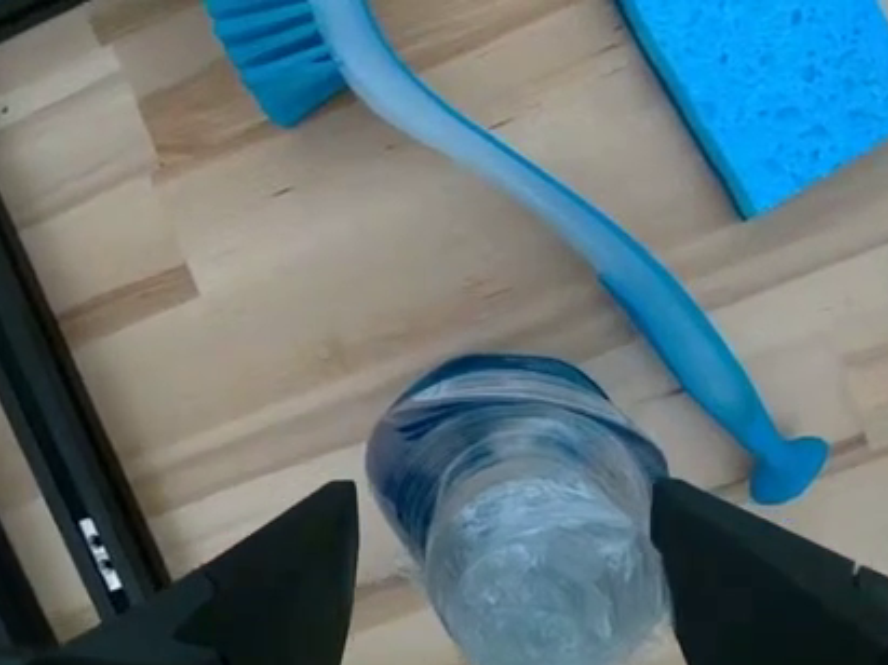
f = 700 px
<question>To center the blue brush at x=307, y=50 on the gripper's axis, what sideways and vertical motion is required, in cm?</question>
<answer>5.4 centimetres to the left, 8.2 centimetres up</answer>
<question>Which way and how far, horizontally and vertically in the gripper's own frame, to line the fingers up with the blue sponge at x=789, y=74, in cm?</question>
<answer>9.7 centimetres to the right, 7.6 centimetres up</answer>
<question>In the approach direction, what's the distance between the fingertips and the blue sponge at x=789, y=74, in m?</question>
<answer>About 0.143 metres</answer>
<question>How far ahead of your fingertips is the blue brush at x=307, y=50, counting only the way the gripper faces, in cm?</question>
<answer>About 14.2 centimetres</answer>
